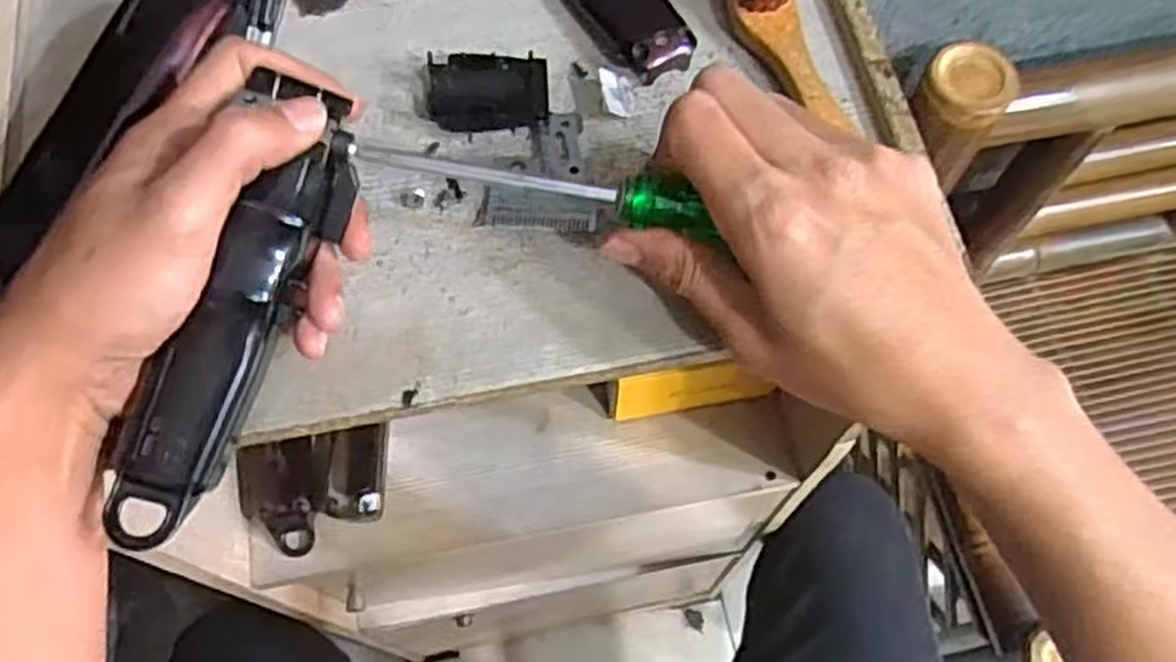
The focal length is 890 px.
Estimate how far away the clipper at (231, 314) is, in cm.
32.2
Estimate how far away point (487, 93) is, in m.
0.389
